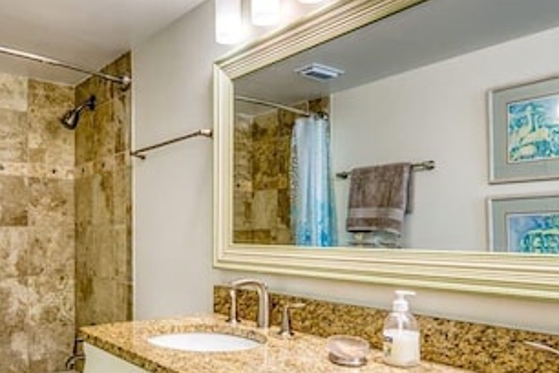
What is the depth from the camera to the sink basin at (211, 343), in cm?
163.3
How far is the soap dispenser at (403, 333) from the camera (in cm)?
115.3
